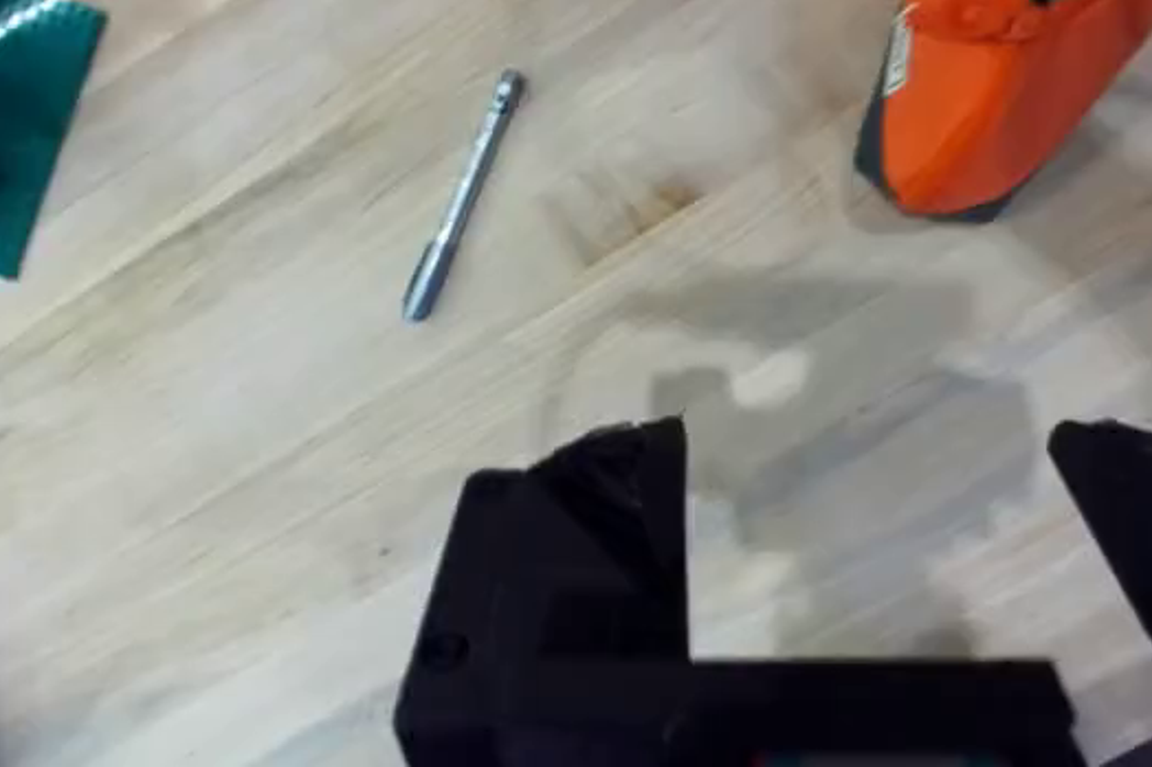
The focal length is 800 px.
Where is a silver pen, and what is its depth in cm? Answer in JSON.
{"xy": [462, 192], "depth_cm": 42.7}
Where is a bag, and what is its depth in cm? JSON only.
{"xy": [1008, 75], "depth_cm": 32.4}
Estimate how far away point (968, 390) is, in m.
0.412
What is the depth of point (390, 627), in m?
0.442
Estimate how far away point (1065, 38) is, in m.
0.326
